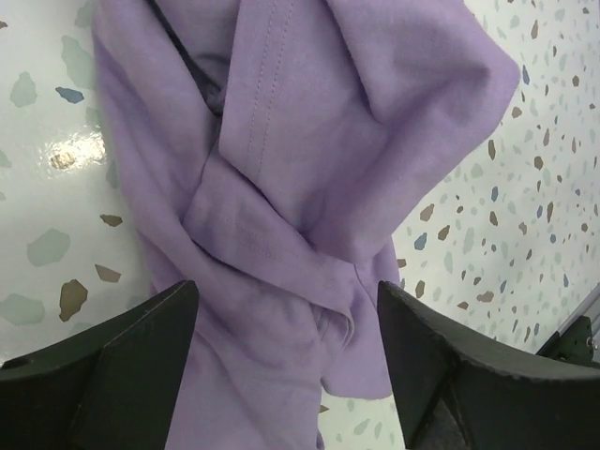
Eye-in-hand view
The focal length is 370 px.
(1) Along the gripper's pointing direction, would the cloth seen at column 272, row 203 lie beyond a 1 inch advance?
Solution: yes
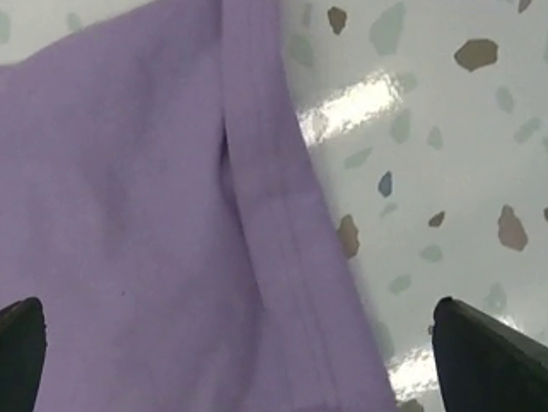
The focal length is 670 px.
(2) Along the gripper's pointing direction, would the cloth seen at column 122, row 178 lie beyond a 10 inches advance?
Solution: no
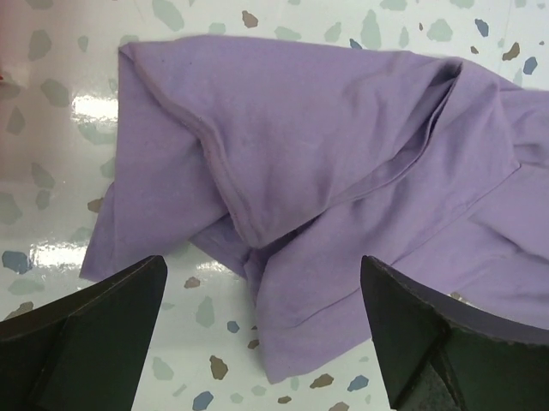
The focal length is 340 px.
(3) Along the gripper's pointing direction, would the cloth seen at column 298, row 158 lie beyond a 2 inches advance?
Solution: yes
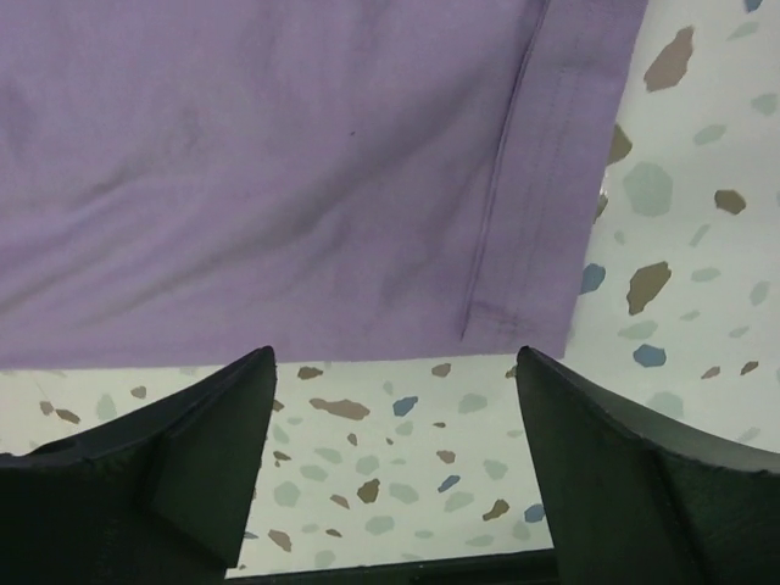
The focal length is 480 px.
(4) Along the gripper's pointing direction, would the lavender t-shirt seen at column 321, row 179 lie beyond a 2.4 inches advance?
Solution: yes
